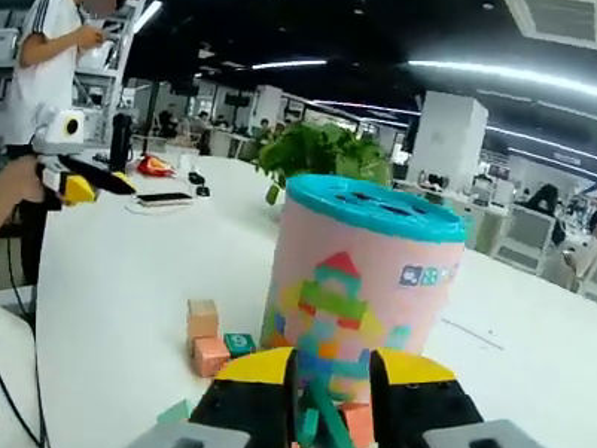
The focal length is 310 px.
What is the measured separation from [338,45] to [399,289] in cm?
497.7

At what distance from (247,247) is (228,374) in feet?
1.904

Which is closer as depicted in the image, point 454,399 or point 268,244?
point 454,399

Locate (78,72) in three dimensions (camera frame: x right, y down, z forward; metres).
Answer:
(-1.616, -1.052, 1.632)

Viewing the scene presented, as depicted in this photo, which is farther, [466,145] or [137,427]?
[466,145]

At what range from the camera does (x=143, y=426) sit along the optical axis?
20.4 cm

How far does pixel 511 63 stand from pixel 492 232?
2195 mm

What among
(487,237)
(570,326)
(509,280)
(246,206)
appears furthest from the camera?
(487,237)

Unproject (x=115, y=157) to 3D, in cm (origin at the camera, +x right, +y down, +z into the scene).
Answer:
(-62.6, -21.8, 91.3)

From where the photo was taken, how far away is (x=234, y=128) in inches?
252.58

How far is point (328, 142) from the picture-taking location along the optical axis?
0.740 meters

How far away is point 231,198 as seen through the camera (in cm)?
104.0

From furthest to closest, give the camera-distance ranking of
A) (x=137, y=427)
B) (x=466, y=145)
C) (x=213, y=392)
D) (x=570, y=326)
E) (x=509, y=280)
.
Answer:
1. (x=466, y=145)
2. (x=509, y=280)
3. (x=570, y=326)
4. (x=137, y=427)
5. (x=213, y=392)

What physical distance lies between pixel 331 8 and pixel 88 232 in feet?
12.454

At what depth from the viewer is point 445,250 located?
248 mm

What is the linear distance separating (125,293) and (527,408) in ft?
1.853

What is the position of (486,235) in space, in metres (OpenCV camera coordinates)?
(1.961, 0.144, 2.862)

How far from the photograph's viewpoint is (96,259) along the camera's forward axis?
0.446m

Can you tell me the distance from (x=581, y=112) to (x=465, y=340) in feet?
17.918

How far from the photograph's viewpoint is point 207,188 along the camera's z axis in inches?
40.23

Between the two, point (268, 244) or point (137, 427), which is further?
point (268, 244)

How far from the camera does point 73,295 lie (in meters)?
0.339

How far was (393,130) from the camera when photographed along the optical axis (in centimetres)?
567.9
